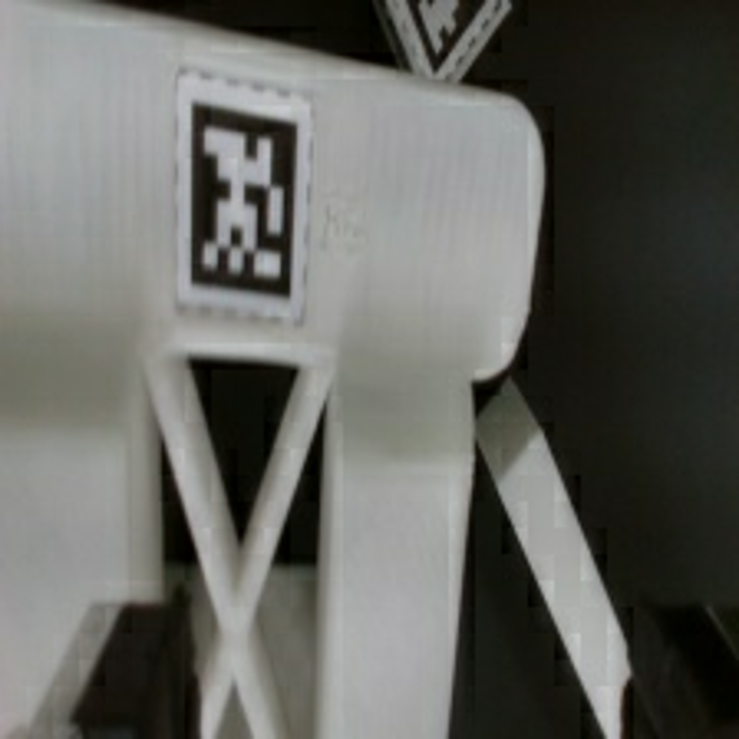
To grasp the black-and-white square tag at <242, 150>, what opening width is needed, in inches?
1.0 inches
